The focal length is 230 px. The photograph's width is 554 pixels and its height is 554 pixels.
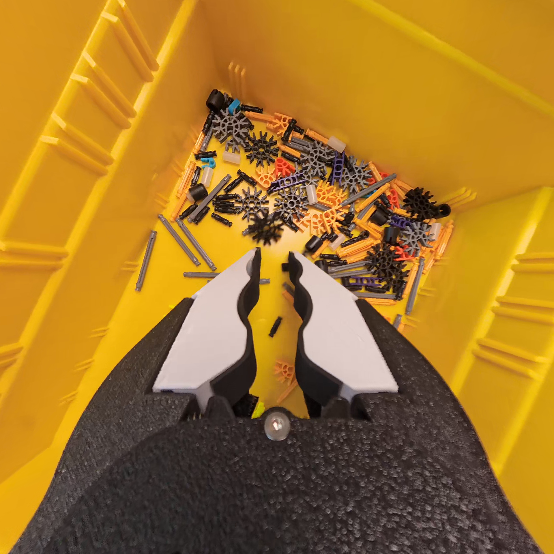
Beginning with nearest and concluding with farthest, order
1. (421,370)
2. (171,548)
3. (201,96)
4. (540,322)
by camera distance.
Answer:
(171,548) < (421,370) < (540,322) < (201,96)

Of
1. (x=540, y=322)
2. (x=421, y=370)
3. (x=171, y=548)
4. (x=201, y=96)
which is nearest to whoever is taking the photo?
(x=171, y=548)

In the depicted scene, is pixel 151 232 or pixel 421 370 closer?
pixel 421 370

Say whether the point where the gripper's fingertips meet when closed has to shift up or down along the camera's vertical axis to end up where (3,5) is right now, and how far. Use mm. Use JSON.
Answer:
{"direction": "up", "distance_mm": 54}

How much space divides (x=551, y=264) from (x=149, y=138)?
195 mm

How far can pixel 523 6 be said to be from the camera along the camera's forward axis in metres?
0.068

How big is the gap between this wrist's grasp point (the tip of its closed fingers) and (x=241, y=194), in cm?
4.7

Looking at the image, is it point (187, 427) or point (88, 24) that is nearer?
point (187, 427)

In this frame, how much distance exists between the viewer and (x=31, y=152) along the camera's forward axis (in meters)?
0.077

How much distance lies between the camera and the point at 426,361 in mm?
71

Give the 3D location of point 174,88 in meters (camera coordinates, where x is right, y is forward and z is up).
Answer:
(-0.052, 0.117, 0.095)

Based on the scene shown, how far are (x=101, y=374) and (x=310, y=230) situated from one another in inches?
6.66

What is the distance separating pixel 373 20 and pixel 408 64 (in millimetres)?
22

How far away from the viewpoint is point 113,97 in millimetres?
93

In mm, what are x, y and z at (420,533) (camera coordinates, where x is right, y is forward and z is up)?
(24, 38, -42)

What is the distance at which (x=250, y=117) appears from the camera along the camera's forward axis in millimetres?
153

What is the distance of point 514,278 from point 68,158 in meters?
0.203

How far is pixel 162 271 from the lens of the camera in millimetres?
155

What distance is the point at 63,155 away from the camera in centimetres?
8.5

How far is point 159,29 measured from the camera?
0.099 meters

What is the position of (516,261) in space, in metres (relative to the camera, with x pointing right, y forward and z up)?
(0.121, 0.117, 0.008)

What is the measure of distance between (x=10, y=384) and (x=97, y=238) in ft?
0.249

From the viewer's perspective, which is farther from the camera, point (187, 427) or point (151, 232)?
point (151, 232)

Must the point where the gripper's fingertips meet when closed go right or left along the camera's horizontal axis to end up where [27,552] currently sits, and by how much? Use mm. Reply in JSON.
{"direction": "left", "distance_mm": 42}

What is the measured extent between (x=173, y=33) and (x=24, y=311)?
0.453 ft

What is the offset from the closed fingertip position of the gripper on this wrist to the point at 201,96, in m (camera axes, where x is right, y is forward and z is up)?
(-0.045, -0.014, 0.093)

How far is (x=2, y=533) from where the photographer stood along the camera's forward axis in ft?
0.369
